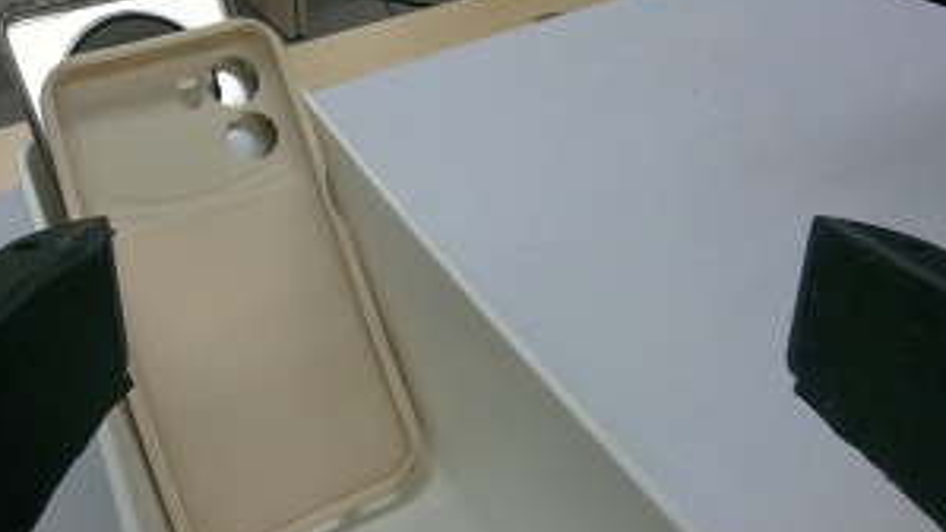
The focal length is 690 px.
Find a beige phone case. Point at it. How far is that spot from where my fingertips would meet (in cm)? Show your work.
Where the fingertips would meet: pixel (459, 236), depth ~ 11.4 cm
Beige phone case: pixel (270, 403), depth ~ 22.3 cm
Ahead = object depth - fingertip depth = 22.3 - 11.4 = 10.9 cm
Right of the fingertips ~ -5.2 cm
Down from the fingertips ~ 6.2 cm
Distance = sqrt(ahead**2 + right**2 + down**2) = sqrt(10.9**2 + (-5.2)**2 + 6.2**2) = 13.6 cm
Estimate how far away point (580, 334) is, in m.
0.290
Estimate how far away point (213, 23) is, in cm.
23.5
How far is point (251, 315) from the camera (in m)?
0.229
